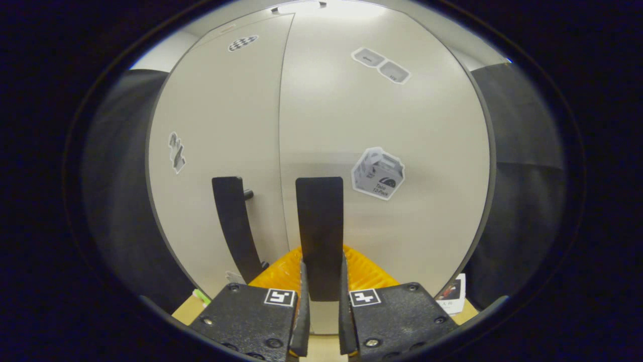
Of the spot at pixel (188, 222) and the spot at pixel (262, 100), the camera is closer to the spot at pixel (262, 100).
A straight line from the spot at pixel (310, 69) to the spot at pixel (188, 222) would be 256mm long.
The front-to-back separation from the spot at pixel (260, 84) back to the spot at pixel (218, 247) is 37mm.
